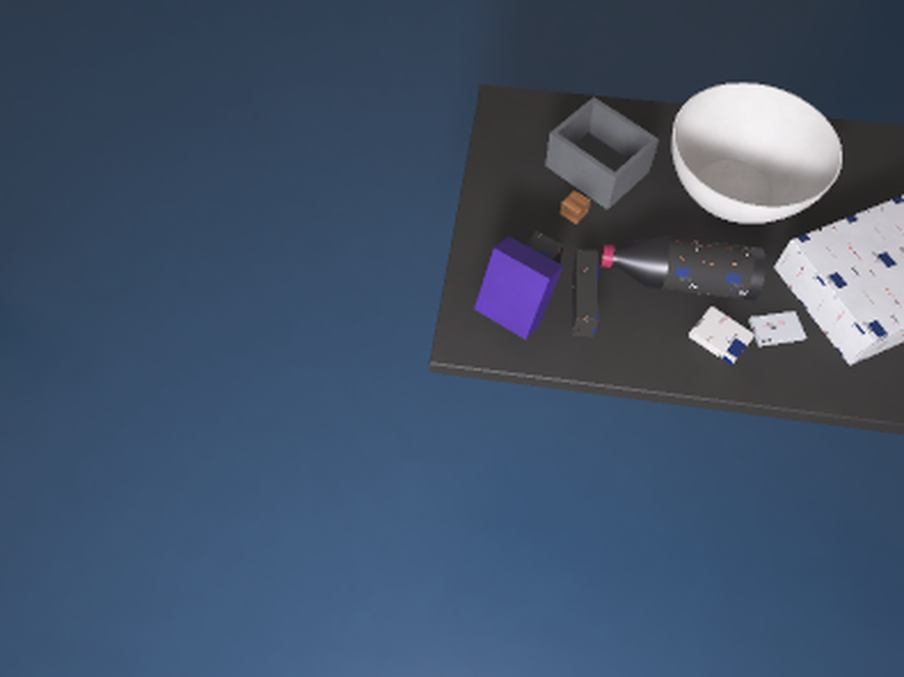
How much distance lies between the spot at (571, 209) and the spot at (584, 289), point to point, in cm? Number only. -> 15
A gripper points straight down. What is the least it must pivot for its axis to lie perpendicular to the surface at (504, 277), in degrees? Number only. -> 65
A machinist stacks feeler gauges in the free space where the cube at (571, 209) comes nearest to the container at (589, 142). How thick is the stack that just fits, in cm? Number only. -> 2
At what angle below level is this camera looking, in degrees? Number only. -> 63
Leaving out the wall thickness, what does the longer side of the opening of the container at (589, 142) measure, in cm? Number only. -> 10
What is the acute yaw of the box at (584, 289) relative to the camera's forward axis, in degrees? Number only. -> 7
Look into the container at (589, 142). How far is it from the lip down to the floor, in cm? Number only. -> 6
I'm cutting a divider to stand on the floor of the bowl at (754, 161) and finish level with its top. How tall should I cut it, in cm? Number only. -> 10
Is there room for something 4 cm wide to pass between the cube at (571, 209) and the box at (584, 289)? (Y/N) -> Y
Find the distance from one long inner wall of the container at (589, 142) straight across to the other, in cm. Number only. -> 8
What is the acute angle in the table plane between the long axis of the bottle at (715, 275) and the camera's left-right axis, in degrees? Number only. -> 9
